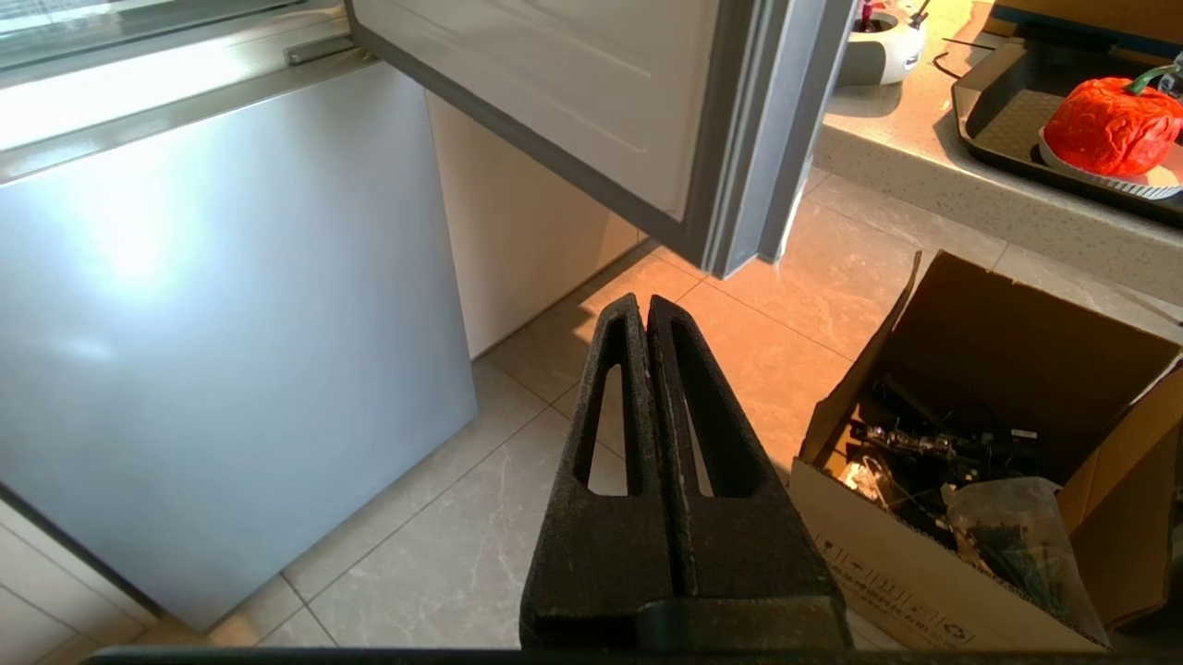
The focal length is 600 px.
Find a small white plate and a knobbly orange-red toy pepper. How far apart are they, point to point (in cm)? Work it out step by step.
Small white plate: at (1156, 186), depth ≈ 41.1 cm
Knobbly orange-red toy pepper: at (1111, 130), depth ≈ 41.1 cm
Offset across the image ≈ 5.0 cm
Depth offset = 41.1 − 41.1 = 0.0 cm
Total distance = √(offset across the image² + depth offset²) = √(5.0² + 0.0²) = 5.0 cm
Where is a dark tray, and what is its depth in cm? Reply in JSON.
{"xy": [1012, 90], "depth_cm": 52.1}
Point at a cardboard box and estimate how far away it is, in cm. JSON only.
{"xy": [987, 343], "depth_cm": 102.1}
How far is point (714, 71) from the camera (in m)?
0.335
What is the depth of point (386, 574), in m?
1.017
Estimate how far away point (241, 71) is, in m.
0.652
